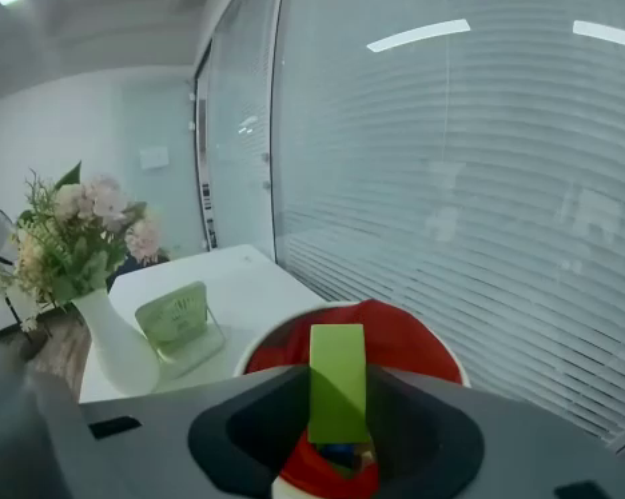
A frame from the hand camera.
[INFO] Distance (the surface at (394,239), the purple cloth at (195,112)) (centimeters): Purple cloth not found.
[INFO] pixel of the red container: (425,335)
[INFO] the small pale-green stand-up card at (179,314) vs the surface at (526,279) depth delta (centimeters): 13.3
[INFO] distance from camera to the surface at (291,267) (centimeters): 73.6
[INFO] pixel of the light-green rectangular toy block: (338,364)
